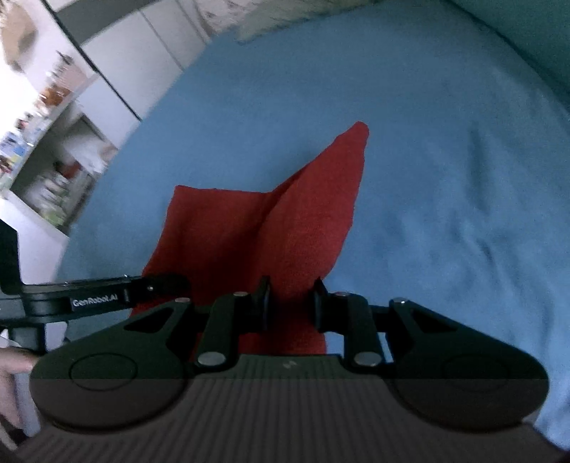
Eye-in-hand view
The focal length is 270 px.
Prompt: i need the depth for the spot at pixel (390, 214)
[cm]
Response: Estimated at 26 cm.

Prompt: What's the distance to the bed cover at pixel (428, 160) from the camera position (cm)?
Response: The camera is 28 cm from the bed cover at pixel (428, 160).

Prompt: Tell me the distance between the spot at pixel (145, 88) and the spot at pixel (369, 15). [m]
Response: Looks like 1.03 m.

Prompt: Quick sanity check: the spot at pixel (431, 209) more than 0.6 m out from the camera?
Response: nope

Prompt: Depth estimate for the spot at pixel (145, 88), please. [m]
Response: 1.00 m or so.

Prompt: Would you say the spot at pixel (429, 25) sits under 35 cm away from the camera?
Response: nope

